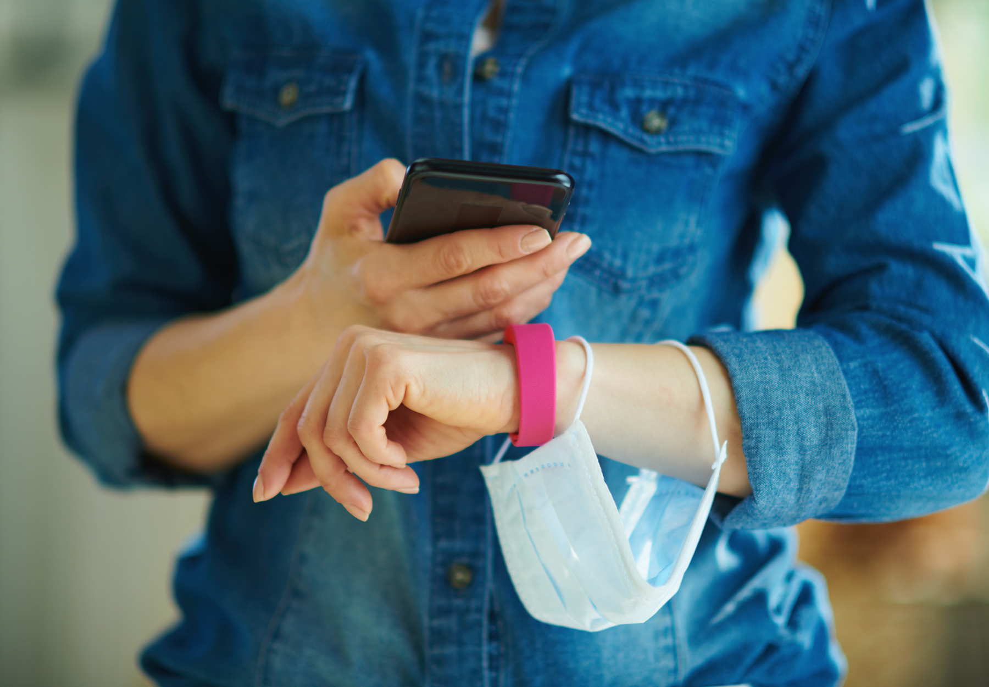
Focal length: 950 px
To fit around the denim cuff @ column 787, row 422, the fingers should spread 0.05 meters.
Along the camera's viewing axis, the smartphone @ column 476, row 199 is 0.38 meters out.
